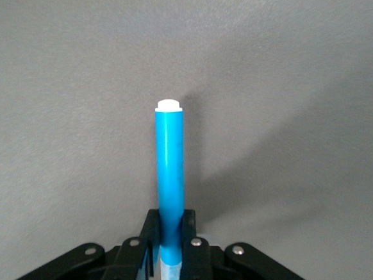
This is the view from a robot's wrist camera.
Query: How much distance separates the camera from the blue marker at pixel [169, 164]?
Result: About 0.132 m
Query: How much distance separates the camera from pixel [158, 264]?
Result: About 0.181 m
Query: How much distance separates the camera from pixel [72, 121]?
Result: About 0.164 m
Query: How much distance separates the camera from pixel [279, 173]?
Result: About 0.171 m
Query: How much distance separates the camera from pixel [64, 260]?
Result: About 0.104 m
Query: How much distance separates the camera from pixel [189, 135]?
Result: About 0.166 m
